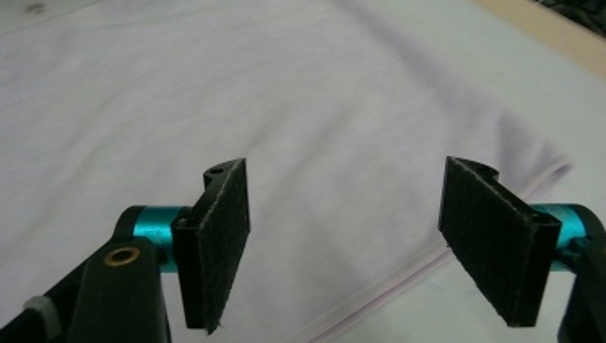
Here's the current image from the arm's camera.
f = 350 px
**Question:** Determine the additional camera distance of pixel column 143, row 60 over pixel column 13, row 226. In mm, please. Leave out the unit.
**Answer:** 80

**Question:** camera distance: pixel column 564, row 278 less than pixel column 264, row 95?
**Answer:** Yes

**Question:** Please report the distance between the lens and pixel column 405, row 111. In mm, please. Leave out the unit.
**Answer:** 242

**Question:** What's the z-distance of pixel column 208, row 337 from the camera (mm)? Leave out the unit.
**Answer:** 169

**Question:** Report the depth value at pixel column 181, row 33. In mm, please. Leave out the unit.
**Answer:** 307

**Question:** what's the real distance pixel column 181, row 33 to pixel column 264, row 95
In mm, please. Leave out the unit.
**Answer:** 112

